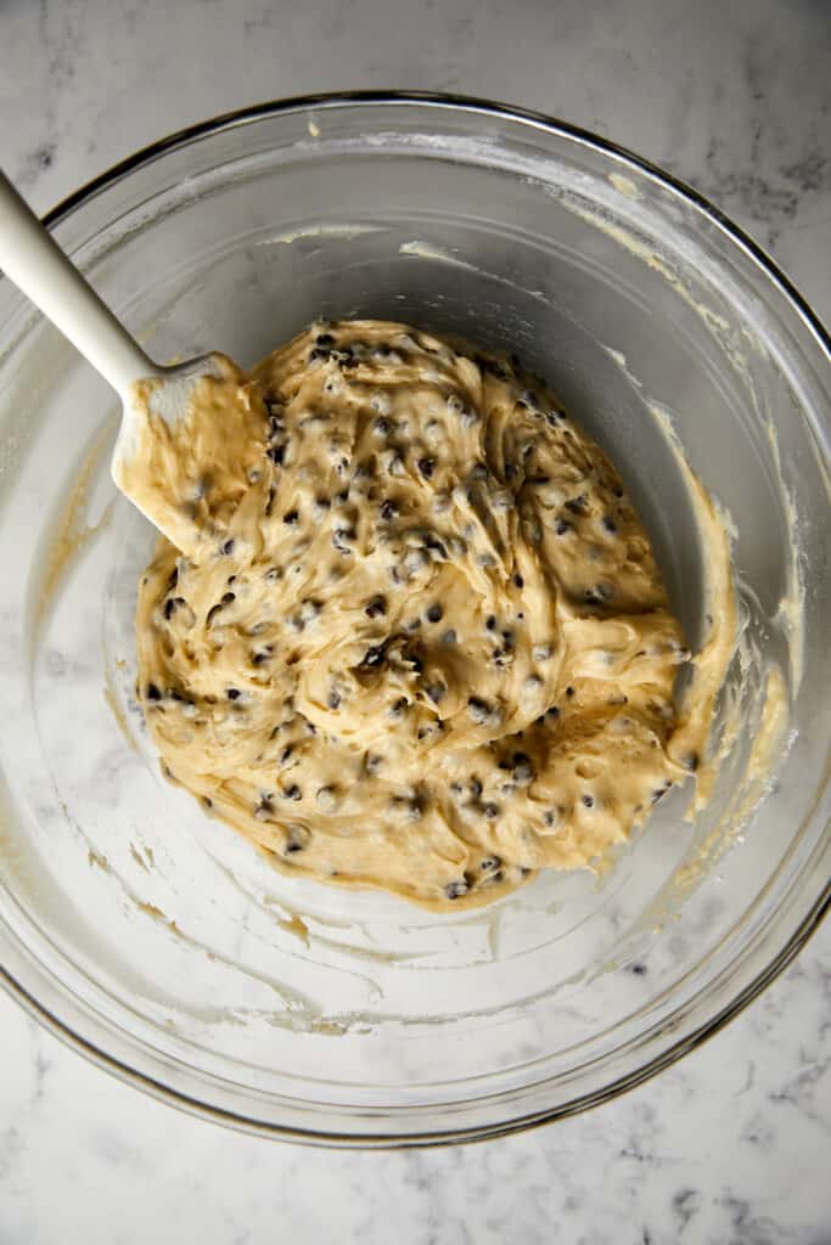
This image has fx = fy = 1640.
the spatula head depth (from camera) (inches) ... 17.1
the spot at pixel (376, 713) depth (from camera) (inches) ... 17.6
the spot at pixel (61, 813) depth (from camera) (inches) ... 19.6
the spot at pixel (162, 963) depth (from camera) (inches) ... 19.6
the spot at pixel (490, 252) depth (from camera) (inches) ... 19.2
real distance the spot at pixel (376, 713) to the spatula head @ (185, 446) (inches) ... 3.5
